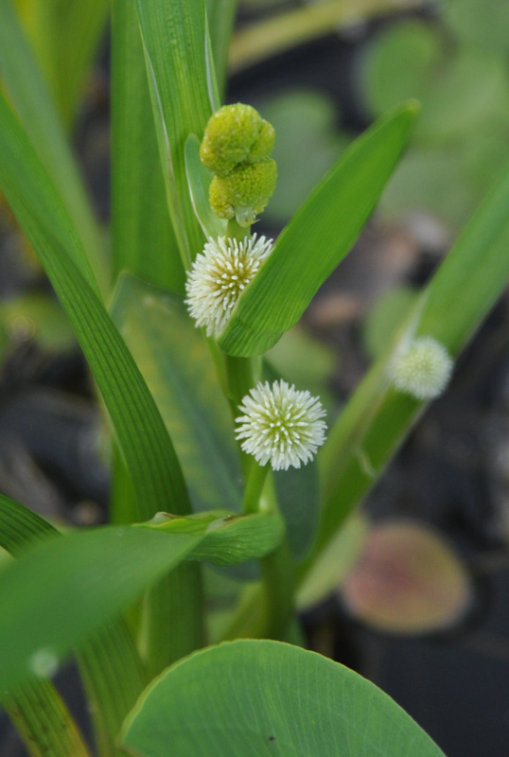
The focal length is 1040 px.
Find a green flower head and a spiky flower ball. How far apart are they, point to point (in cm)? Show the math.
Green flower head: pixel (239, 163), depth ≈ 18.8 cm
Spiky flower ball: pixel (222, 278), depth ≈ 20.1 cm
Difference in the image plane ≈ 2.0 cm
Depth difference = 20.1 − 18.8 = 1.3 cm
Total distance = √(difference in the image plane² + depth difference²) = √(2.0² + 1.3²) = 2.4 cm
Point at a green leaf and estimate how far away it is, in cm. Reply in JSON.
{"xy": [318, 237], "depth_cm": 18.8}
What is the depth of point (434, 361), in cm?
25.8
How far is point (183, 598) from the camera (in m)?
0.249
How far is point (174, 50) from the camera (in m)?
0.214
